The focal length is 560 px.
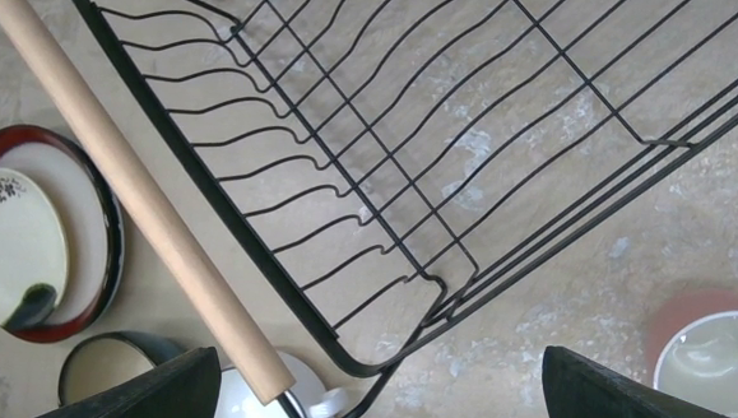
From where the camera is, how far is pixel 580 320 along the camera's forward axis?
38.3 cm

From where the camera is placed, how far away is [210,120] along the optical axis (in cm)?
48.1

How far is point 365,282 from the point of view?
0.44 meters

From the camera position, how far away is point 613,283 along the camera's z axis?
0.37 meters

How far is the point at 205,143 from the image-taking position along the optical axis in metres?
0.47

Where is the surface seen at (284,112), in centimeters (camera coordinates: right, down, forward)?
(-6.9, -7.8, 45.5)

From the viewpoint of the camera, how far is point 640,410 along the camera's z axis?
8.9 cm

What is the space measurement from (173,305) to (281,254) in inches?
4.88

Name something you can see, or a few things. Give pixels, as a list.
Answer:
- black wire dish rack [140, 199]

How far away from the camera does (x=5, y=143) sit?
1.715ft

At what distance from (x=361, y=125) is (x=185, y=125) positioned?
168 mm

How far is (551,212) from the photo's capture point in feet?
1.26

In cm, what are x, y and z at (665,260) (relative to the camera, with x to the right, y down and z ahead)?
(19.8, 3.5, 36.1)

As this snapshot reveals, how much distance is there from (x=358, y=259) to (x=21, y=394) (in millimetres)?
421

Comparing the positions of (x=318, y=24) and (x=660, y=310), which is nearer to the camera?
(x=660, y=310)

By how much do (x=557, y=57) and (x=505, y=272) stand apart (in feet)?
0.49

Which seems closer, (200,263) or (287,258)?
(200,263)

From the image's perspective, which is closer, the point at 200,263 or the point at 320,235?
the point at 200,263
